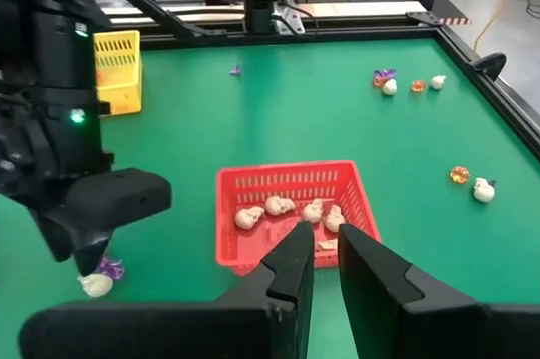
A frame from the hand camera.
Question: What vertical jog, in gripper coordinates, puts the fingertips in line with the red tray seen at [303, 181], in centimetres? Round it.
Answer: 8 down

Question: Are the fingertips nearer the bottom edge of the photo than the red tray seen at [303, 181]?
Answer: yes

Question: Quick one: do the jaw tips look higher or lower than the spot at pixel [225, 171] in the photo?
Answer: lower

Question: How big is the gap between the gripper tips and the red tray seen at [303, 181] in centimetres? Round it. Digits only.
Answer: 27

